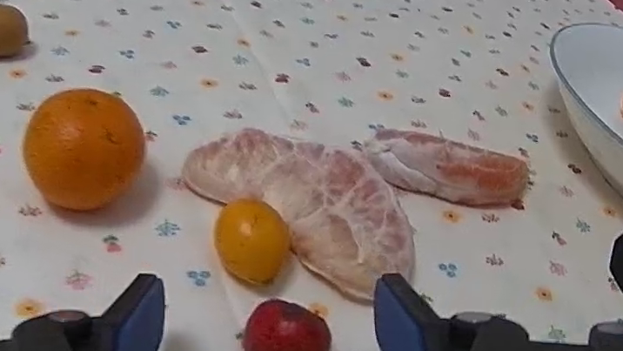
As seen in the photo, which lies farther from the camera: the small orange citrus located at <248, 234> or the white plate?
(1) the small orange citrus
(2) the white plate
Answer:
(2) the white plate
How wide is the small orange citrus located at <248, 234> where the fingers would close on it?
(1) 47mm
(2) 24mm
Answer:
(2) 24mm
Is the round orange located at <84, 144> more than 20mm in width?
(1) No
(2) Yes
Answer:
(2) Yes
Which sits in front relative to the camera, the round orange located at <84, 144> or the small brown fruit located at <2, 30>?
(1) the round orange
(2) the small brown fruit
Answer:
(1) the round orange
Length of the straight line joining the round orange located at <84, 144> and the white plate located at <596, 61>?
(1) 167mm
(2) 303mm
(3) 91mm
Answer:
(2) 303mm
